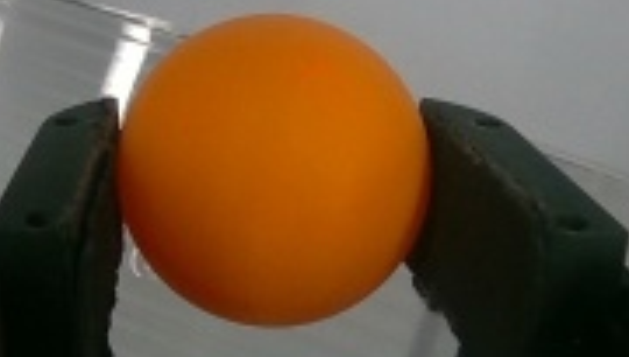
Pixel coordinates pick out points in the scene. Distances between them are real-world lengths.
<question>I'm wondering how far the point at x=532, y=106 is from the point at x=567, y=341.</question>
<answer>21.3 centimetres</answer>
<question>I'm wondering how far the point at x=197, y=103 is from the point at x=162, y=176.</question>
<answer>0.9 centimetres</answer>
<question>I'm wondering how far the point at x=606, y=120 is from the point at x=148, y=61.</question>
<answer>16.2 centimetres</answer>
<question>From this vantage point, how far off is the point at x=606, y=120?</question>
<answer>27.1 centimetres</answer>
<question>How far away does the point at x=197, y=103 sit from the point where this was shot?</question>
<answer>7.9 centimetres</answer>
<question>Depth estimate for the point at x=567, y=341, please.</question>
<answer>6.9 centimetres</answer>
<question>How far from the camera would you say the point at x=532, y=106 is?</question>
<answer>27.2 centimetres</answer>
